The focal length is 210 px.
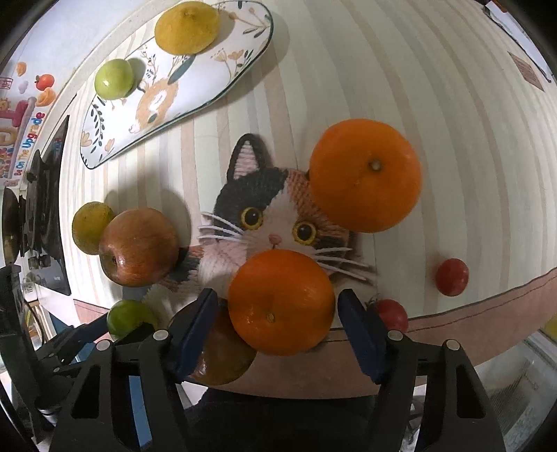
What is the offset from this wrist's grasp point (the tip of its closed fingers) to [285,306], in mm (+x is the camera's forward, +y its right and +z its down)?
(-26, 3, -2)

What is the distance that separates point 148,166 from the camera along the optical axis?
0.177 metres

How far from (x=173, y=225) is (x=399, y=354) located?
0.602 feet

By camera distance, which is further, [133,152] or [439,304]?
[133,152]

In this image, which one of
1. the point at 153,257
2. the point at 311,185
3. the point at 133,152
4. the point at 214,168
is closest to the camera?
the point at 311,185

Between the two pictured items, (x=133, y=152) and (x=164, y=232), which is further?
(x=133, y=152)

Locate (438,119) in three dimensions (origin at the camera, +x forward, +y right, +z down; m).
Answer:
(0.109, 0.122, -0.088)

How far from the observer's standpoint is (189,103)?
0.484 feet

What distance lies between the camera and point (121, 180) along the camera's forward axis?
0.191 meters

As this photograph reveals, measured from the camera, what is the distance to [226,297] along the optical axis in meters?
0.165

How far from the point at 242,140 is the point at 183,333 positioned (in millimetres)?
135

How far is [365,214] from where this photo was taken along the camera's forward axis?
0.314 ft

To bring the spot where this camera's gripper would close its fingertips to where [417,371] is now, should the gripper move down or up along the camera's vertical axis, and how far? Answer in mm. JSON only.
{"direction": "down", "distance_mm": 17}

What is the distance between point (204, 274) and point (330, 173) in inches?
4.98

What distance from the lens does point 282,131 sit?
0.466 ft

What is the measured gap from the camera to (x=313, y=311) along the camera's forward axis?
104mm

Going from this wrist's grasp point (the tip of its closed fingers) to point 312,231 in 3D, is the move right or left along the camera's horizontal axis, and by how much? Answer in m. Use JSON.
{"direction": "right", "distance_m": 0.023}

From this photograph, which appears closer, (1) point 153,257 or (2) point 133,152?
(1) point 153,257

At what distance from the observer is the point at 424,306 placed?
126 mm

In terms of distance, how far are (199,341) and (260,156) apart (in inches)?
4.92

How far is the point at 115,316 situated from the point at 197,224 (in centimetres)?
12.7

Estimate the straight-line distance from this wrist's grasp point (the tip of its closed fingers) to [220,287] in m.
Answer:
0.060

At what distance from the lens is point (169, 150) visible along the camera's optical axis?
6.66 inches

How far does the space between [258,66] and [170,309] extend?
0.780ft

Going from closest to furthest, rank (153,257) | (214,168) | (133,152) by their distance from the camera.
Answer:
(153,257) → (214,168) → (133,152)

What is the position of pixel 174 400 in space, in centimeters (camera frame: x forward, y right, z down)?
(4.5, -3.1, 4.9)

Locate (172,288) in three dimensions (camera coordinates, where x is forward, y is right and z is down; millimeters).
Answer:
(180, -97, 48)
